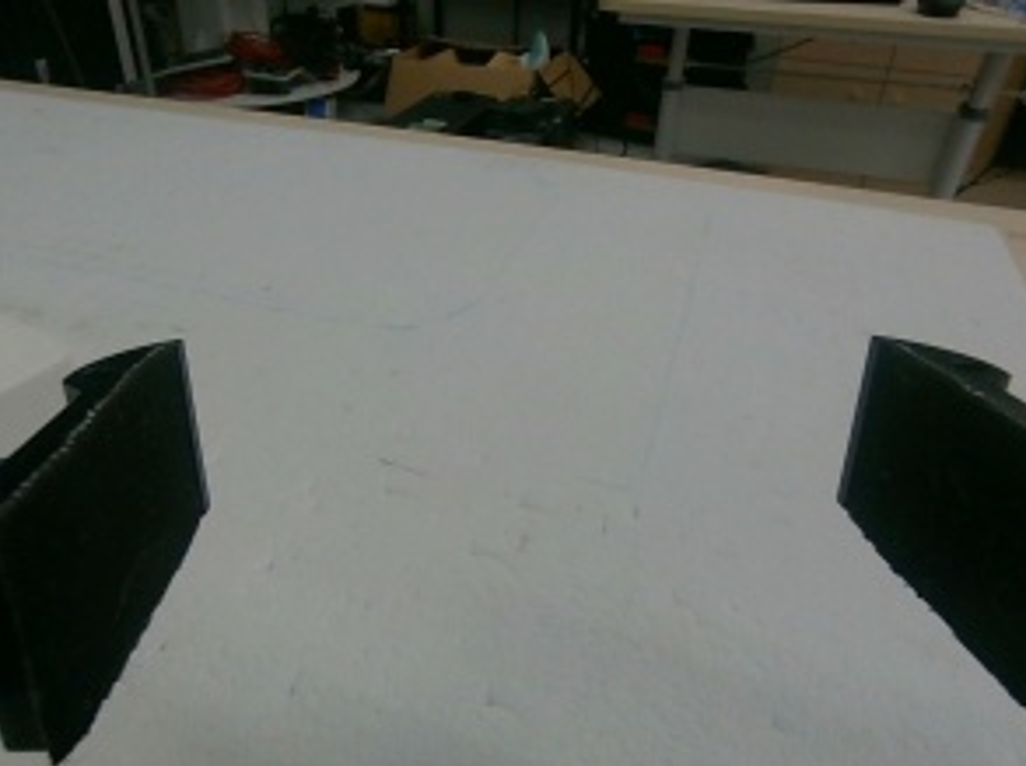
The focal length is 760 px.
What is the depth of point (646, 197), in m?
0.37
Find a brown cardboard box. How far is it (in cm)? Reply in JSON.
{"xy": [439, 68], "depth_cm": 240.5}
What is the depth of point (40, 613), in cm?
6.4
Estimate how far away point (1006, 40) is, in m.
1.07
